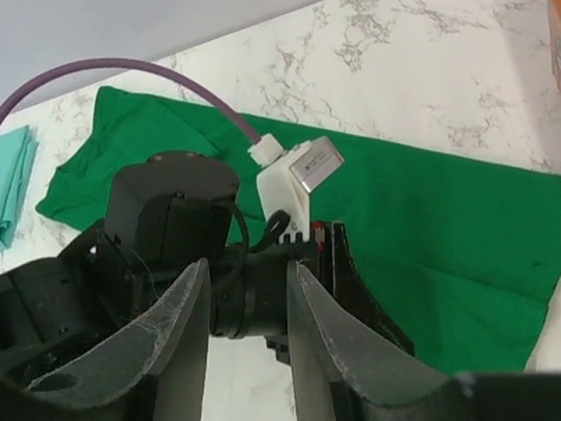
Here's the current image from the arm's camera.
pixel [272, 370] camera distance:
49.2 centimetres.
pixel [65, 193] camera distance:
69.8 centimetres.
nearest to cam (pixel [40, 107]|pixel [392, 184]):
Pixel [392, 184].
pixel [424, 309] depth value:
46.3 centimetres.
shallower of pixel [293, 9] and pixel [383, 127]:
Pixel [383, 127].
